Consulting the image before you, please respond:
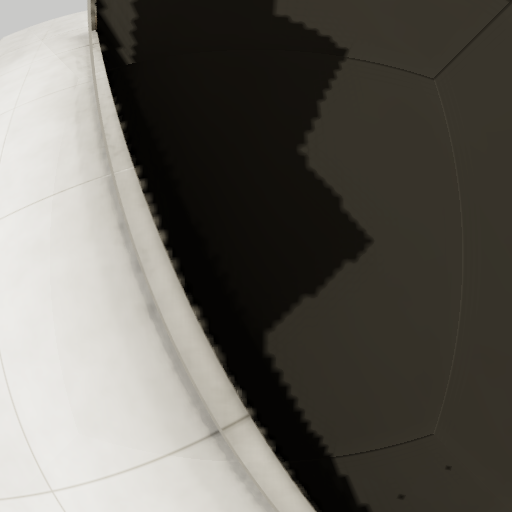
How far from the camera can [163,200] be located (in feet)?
1.119

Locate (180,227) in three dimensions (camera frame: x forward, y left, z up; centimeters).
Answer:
(29.7, 8.8, 3.3)

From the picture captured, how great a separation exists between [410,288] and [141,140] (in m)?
0.422

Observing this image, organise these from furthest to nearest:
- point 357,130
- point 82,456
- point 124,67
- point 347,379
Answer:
1. point 124,67
2. point 82,456
3. point 347,379
4. point 357,130

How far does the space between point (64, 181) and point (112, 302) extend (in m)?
0.351

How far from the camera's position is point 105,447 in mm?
301

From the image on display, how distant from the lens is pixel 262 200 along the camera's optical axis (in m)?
0.118

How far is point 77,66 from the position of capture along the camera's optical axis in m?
0.781

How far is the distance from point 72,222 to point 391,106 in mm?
600

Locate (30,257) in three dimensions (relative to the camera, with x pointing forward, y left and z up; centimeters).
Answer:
(40.7, 47.2, -0.3)

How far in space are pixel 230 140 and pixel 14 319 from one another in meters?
0.536

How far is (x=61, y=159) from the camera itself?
21.03 inches

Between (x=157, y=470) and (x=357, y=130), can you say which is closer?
(x=357, y=130)

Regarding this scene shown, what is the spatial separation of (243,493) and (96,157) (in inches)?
31.69

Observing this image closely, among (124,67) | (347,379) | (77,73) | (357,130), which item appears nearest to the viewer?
(357,130)

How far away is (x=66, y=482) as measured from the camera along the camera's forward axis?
24.1 centimetres

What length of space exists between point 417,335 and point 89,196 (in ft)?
2.085

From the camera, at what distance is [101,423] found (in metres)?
0.319

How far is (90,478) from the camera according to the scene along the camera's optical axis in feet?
0.861

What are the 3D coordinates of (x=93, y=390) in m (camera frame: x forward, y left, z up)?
(0.342, 0.273, -0.226)

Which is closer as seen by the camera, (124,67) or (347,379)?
(347,379)

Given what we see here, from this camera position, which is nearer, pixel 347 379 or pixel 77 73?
pixel 347 379

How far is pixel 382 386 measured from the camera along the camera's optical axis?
8.7cm
